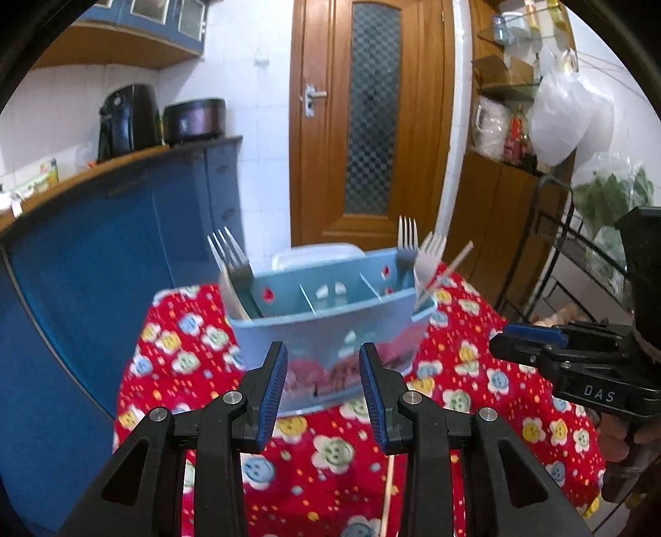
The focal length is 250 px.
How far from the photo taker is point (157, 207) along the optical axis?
0.61m

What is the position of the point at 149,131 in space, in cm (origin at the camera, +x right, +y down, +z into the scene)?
(-64.1, -55.0, 64.0)

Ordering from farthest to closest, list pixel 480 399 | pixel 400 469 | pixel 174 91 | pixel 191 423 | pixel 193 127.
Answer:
pixel 174 91
pixel 193 127
pixel 480 399
pixel 400 469
pixel 191 423

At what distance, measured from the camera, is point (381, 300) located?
0.616 ft

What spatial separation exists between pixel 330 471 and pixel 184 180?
2.971 feet

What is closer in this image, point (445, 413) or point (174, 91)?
point (445, 413)

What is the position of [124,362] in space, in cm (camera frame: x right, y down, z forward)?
(-50.6, 20.0, 47.1)

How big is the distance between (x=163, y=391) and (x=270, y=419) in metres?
0.25

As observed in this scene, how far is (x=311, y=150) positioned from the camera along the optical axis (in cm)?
119.9

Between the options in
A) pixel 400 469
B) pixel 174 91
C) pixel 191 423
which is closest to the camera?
pixel 191 423

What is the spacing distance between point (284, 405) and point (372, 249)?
1.38 meters

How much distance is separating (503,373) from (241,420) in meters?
0.34

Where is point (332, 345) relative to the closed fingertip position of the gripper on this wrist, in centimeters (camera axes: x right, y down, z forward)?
(0.6, 1.3, 6.4)

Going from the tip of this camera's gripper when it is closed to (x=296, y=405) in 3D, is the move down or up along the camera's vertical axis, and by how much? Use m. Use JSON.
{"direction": "down", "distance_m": 0.089}

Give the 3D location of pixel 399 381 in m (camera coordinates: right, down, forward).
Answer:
(0.028, 0.037, 0.088)

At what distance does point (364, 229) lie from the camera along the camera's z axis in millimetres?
1456

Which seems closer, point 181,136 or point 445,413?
point 445,413

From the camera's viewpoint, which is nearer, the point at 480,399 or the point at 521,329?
the point at 521,329

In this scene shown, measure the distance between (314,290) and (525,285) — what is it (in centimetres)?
83.6

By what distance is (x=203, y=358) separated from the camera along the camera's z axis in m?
0.29

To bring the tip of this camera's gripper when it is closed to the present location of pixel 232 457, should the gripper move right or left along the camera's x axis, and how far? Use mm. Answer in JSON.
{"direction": "left", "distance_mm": 24}

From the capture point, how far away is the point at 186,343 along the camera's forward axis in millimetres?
313

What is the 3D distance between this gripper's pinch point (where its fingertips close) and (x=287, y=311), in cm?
11.7

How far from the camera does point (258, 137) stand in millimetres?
1170

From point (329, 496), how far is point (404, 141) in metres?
1.44

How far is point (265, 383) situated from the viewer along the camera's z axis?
0.282 feet

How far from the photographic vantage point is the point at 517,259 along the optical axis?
0.44 metres
